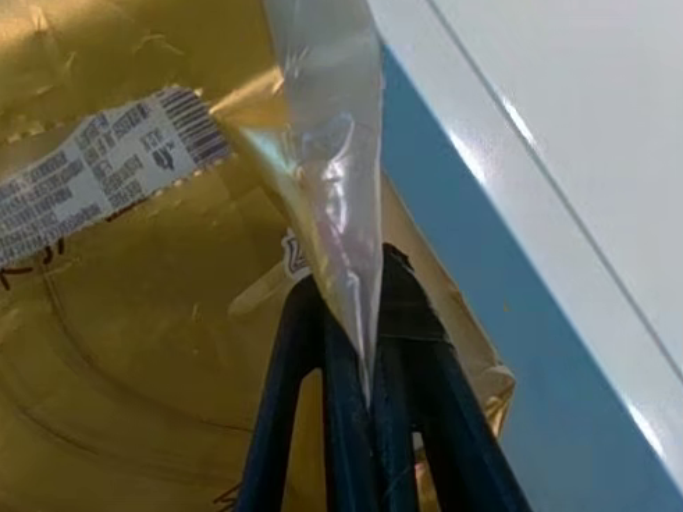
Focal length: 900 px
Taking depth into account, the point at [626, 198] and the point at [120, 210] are 7.6 inches apart.
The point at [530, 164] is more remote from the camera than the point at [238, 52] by 6.0 inches.
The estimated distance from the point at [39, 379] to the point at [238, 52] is 2.2 inches.
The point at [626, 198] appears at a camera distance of 11.1 inches.
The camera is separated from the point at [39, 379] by 5.2 inches.
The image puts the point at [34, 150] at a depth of 5.0 inches.
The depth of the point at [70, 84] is 4.9 inches.
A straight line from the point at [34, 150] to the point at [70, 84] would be 0.4 inches long.
